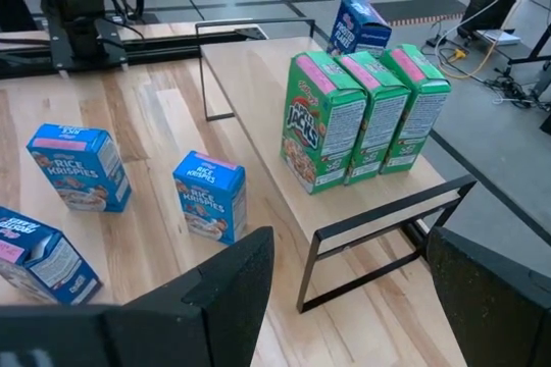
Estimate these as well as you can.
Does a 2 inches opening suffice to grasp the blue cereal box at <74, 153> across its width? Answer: Nope
